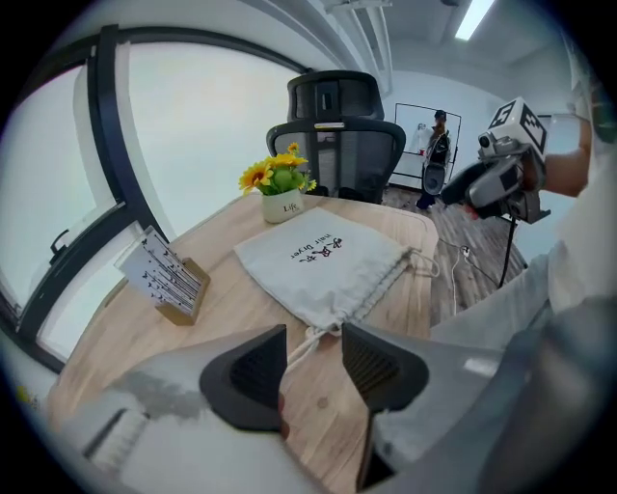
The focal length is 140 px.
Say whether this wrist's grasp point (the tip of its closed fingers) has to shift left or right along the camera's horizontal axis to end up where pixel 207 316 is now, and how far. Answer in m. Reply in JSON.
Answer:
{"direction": "left", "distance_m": 0.177}

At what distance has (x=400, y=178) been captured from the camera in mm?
2592

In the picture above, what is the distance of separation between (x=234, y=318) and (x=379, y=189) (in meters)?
0.67

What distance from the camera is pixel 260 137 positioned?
0.90m

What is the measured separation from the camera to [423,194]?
6.814ft

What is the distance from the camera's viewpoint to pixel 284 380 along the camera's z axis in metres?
0.13

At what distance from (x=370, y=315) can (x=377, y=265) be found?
82 millimetres

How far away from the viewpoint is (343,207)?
444mm

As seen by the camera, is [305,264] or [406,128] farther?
[406,128]

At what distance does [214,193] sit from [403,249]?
0.99 m

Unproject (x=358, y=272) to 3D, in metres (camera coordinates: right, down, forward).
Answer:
(0.071, 0.034, 0.218)

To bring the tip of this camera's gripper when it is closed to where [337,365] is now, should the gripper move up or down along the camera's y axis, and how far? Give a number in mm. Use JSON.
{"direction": "down", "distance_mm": 81}

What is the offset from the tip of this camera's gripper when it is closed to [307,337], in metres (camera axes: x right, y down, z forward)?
(-0.014, 0.046, 0.042)

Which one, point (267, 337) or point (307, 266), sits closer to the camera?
point (267, 337)

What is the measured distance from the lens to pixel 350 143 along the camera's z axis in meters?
0.43

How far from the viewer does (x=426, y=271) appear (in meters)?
0.23

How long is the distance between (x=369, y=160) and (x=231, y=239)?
1.790ft

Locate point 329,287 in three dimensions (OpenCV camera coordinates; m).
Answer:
(0.023, 0.051, 0.197)

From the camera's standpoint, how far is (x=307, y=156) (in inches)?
20.49

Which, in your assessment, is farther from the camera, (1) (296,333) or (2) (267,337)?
(1) (296,333)

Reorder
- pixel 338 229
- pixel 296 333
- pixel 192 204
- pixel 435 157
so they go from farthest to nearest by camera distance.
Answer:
pixel 435 157
pixel 192 204
pixel 338 229
pixel 296 333

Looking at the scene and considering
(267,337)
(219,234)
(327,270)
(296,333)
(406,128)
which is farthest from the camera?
(406,128)

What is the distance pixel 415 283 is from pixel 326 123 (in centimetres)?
49.7

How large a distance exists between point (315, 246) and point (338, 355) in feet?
0.65

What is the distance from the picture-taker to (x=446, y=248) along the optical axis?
137.5 centimetres

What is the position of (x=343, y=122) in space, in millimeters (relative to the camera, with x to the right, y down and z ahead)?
(96, -395, 357)

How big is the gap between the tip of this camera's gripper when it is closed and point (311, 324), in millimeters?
60
